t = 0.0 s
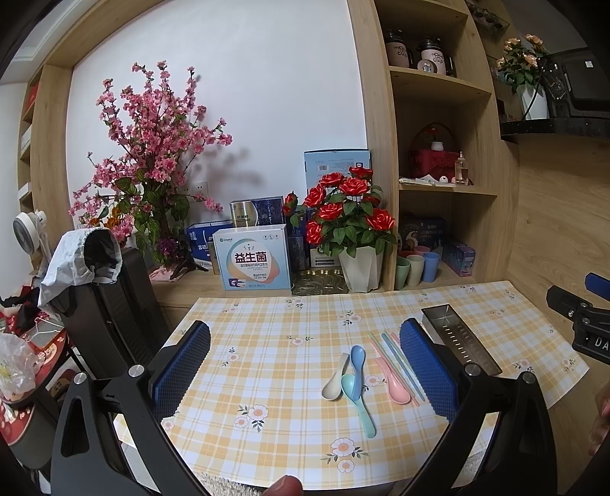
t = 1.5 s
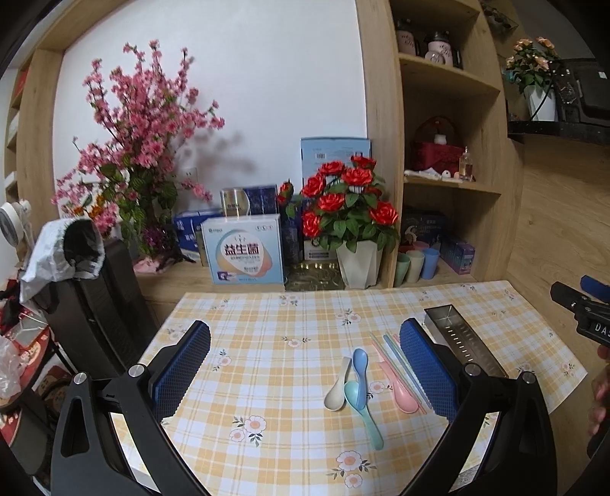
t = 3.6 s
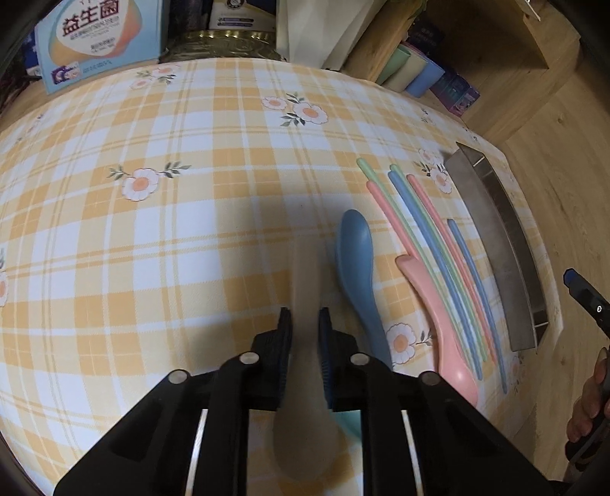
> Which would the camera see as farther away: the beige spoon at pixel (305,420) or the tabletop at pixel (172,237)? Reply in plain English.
When the beige spoon at pixel (305,420) and the tabletop at pixel (172,237) are compared by camera distance, the farther is the tabletop.
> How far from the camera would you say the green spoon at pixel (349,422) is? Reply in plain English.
The distance between the lens and the green spoon at pixel (349,422) is 108 millimetres.
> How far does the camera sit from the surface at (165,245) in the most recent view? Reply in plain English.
The surface at (165,245) in the most recent view sits 125 millimetres from the camera.
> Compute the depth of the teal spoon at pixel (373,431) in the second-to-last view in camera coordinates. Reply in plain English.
The z-distance from the camera to the teal spoon at pixel (373,431) in the second-to-last view is 296 millimetres.
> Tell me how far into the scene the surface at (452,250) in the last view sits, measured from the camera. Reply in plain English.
The estimated depth of the surface at (452,250) in the last view from the camera is 203 millimetres.
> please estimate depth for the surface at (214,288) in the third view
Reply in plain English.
The surface at (214,288) in the third view lies at roughly 127 millimetres from the camera.
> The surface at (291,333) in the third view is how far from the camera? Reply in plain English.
The range from the camera to the surface at (291,333) in the third view is 108 millimetres.
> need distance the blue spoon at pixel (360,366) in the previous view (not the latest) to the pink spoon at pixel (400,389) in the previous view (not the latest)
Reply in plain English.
The pink spoon at pixel (400,389) in the previous view (not the latest) lies at a distance from the blue spoon at pixel (360,366) in the previous view (not the latest) of about 100 millimetres.
